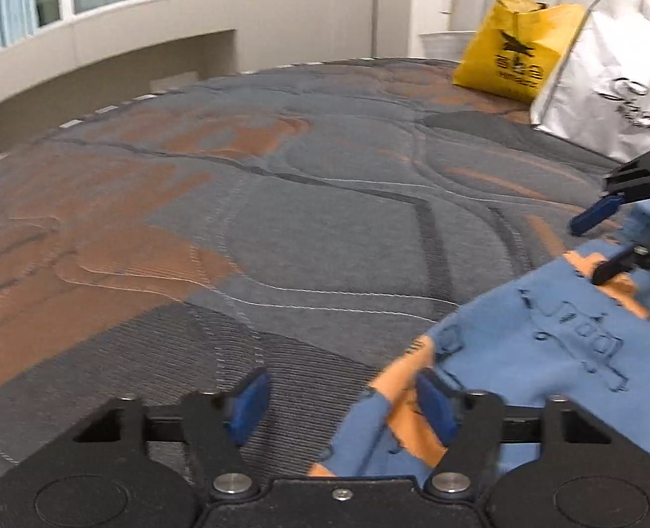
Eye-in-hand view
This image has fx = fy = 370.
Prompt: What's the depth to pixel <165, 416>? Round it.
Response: 9 centimeters

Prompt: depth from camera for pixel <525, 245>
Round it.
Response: 28 centimeters

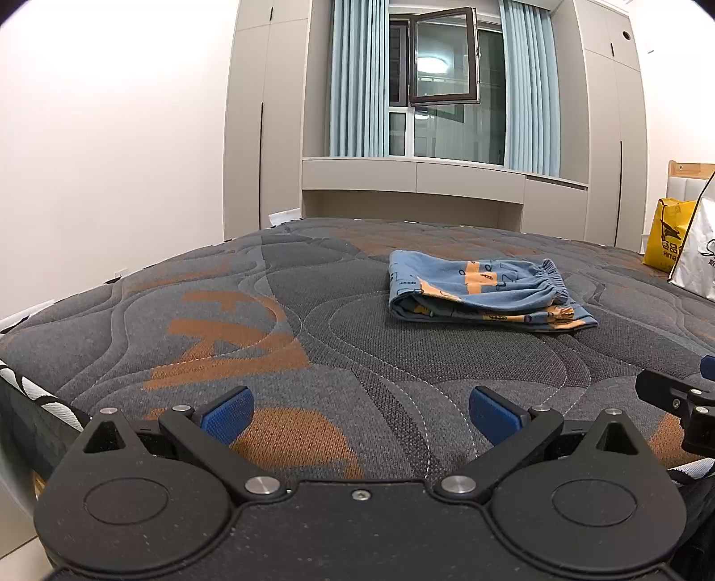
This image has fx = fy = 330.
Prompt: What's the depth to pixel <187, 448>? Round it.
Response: 7 centimeters

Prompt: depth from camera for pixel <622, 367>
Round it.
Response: 24 centimeters

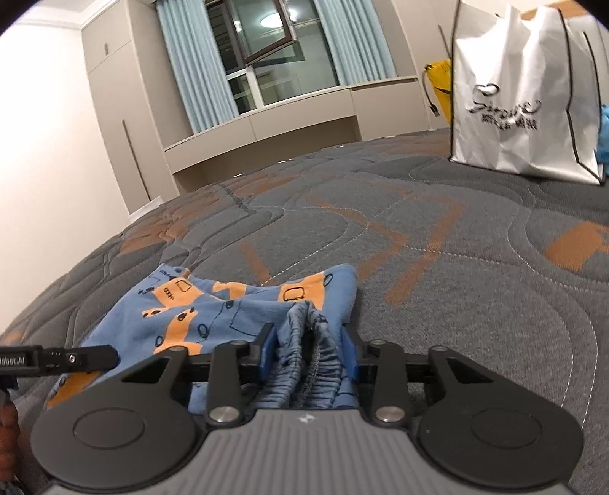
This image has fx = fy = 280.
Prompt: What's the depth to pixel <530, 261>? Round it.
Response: 18 centimeters

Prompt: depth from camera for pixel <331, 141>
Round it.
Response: 188 centimeters

